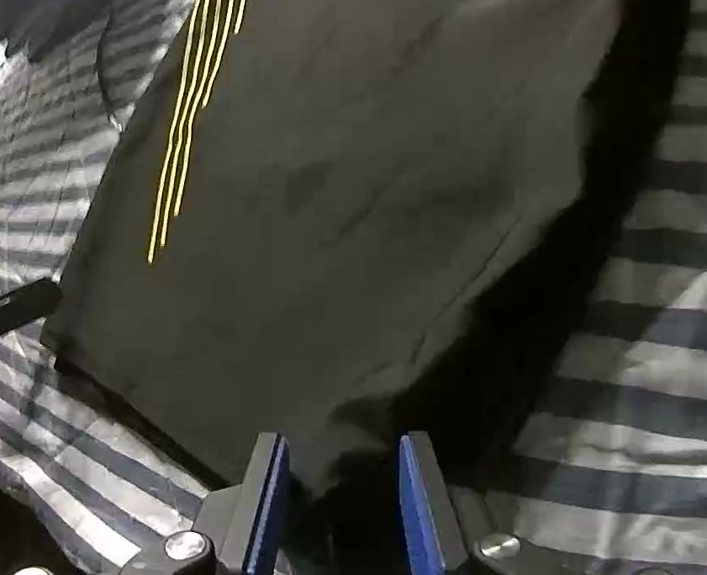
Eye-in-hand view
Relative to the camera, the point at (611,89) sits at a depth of 0.13 m.
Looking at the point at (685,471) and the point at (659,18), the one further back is the point at (659,18).
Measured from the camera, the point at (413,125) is 0.16 m away.
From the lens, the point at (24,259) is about 0.31 m away.
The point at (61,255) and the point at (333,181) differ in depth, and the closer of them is the point at (333,181).
